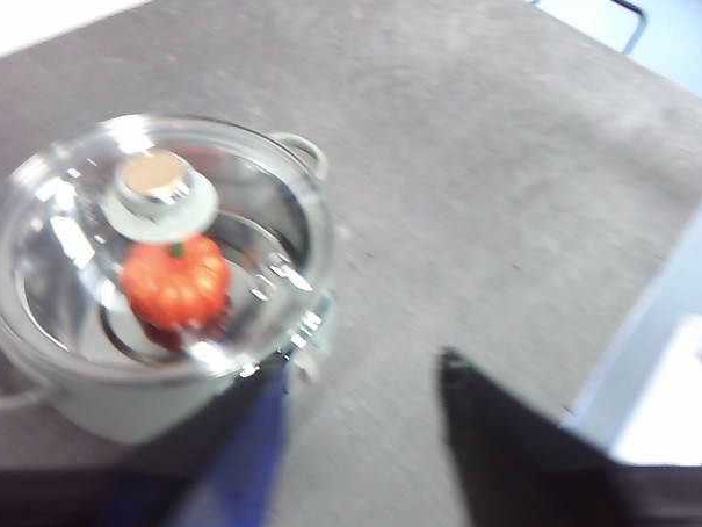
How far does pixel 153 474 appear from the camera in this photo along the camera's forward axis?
7.0 cm

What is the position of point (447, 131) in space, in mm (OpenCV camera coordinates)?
(128, -175, 696)

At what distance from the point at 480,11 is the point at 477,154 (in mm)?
350

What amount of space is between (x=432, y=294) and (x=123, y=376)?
317 millimetres

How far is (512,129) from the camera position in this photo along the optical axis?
0.71 m

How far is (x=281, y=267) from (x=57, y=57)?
46.9cm

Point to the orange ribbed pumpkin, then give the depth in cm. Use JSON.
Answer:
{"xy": [176, 281], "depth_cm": 39.7}

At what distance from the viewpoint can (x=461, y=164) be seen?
0.66 metres

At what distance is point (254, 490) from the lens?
0.11 metres

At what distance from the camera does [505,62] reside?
799mm

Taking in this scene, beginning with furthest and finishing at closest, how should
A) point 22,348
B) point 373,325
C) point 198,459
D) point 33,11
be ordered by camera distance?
point 33,11
point 373,325
point 22,348
point 198,459

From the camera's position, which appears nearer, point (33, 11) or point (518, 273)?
point (518, 273)

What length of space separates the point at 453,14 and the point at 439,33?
6.4 cm

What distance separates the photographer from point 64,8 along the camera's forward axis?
2.390ft

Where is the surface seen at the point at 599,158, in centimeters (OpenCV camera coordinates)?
(33.0, -14.0, 69.4)

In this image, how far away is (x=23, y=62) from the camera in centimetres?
68.2

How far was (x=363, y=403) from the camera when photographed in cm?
47.6

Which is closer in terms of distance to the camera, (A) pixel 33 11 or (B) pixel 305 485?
(B) pixel 305 485
